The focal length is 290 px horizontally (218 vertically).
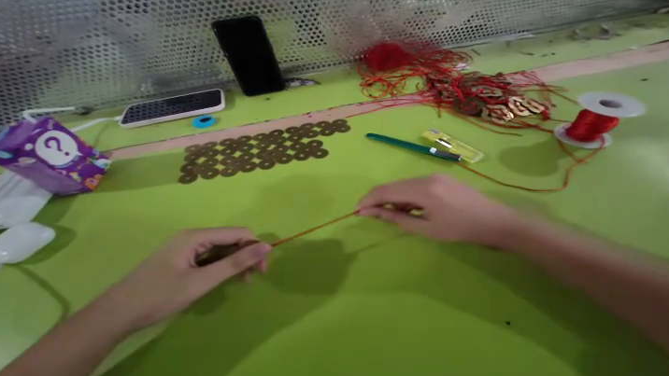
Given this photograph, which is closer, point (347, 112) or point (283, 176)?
point (283, 176)

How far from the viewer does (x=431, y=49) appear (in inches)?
21.82

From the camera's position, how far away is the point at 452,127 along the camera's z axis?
38.0cm

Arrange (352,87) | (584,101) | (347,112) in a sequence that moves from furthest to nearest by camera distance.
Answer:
(352,87), (347,112), (584,101)

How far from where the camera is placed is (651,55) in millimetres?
463

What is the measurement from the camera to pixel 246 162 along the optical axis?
0.386 metres

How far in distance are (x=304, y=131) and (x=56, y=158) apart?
29.1 cm

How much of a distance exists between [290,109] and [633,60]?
62.3 centimetres

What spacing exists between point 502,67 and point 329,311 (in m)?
0.572

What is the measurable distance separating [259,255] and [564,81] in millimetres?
559

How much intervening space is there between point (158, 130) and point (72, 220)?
0.645 feet

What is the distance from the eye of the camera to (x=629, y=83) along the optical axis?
41.6 centimetres

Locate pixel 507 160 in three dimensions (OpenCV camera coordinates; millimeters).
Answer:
(203, -43, 337)

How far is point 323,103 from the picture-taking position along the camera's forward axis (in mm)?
463

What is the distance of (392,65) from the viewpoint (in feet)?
1.682

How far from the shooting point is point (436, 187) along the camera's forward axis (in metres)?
0.217

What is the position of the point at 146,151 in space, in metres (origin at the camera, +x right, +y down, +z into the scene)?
(-0.273, -0.072, 0.428)

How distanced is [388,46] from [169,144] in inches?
18.42

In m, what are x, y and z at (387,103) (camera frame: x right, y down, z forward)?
(0.086, -0.181, 0.446)

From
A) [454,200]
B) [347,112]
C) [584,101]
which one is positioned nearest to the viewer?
[454,200]

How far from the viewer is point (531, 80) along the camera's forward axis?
449mm

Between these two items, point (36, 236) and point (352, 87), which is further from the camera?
point (352, 87)
